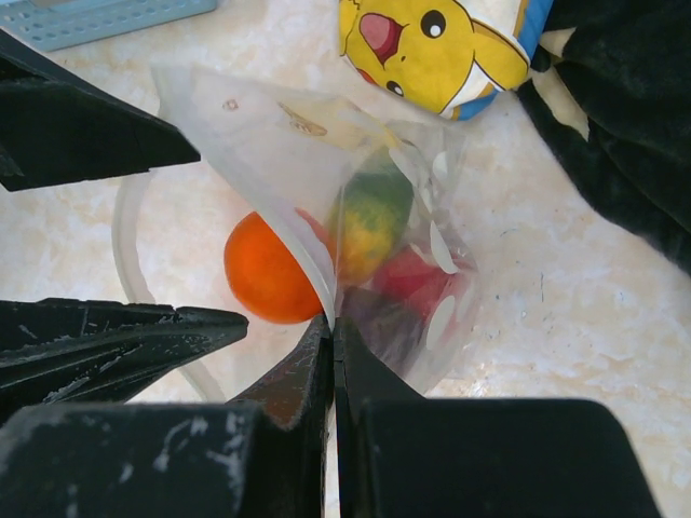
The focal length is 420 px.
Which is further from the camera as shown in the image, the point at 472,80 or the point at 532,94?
the point at 532,94

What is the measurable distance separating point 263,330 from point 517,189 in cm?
25.9

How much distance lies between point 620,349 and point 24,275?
55.4cm

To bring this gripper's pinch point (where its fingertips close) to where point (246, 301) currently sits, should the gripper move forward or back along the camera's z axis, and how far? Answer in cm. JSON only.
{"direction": "forward", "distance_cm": 10.1}

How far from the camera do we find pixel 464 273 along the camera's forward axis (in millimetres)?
356

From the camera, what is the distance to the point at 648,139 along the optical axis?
0.30 metres

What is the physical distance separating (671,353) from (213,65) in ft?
1.60

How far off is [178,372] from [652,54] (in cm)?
44.1

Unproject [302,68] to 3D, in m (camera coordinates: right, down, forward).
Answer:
(-0.041, -0.186, 0.404)

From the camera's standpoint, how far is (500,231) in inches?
14.63

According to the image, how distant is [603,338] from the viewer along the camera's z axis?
0.35 m

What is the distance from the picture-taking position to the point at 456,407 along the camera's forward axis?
34 mm

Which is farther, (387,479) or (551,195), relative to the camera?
(551,195)

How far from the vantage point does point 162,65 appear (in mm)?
419

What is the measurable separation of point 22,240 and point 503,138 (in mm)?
474

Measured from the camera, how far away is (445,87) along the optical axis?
331 millimetres

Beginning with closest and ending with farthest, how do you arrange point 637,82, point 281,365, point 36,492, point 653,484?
1. point 36,492
2. point 281,365
3. point 637,82
4. point 653,484

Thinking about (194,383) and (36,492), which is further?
(194,383)

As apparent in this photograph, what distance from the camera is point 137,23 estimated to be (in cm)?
41.1

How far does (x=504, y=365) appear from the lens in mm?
360

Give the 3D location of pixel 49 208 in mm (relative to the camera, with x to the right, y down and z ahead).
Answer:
(-295, -53, 416)

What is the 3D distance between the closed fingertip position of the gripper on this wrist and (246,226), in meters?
0.12

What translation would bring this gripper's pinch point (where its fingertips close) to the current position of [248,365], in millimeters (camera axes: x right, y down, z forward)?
(-83, 72, 232)

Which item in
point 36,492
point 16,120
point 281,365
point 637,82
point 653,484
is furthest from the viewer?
point 653,484

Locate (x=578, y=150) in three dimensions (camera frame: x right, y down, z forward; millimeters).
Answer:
(200, -96, 361)

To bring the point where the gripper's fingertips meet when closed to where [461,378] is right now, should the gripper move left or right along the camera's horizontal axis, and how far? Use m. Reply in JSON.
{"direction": "right", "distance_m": 0.104}

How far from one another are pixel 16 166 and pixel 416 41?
280mm
